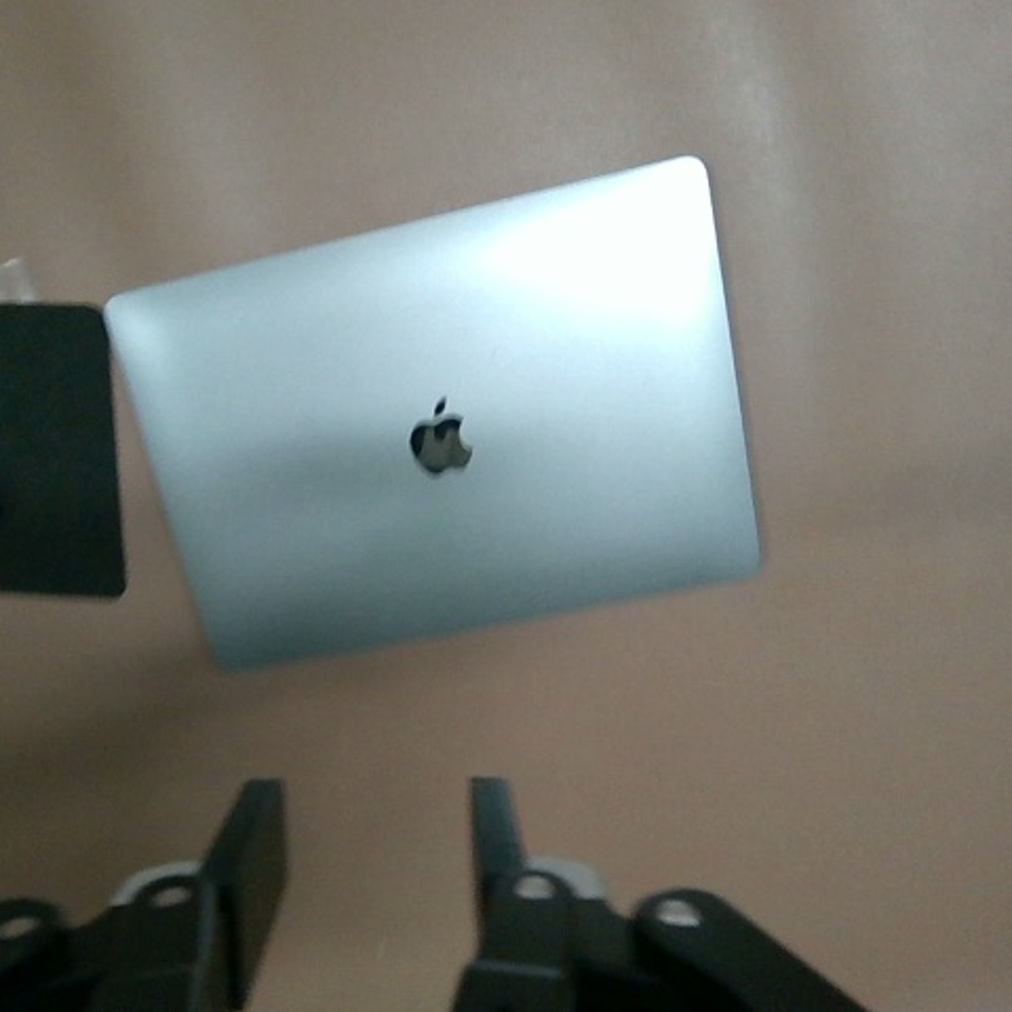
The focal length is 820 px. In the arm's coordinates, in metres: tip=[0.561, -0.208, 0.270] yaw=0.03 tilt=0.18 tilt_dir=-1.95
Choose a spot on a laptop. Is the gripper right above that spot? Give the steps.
Laptop: at (460, 420)
Where the gripper would land: (445, 503)
Gap right in the image ≈ 0.008 m
Gap up in the image ≈ 0.044 m
Image right, in the arm's axes = (cos(yaw), sin(yaw)) = (cos(0.03), sin(0.03)) = (1.000, 0.030)
Image up, in the arm's axes = (-sin(yaw), cos(yaw)) = (-0.030, 1.000)
Move = gap right × image right + gap up × image up = 0.008 × (1.000, 0.030) + 0.044 × (-0.030, 1.000) = (0.007, 0.044) m
Goal = tip + move = (0.561, -0.208) + (0.007, 0.044) = (0.568, -0.164) m
Length of the move = √(0.007² + 0.044²) = 0.045 m
Lined up (within 0.02 m)? 0.045 ≥ 0.02, so no
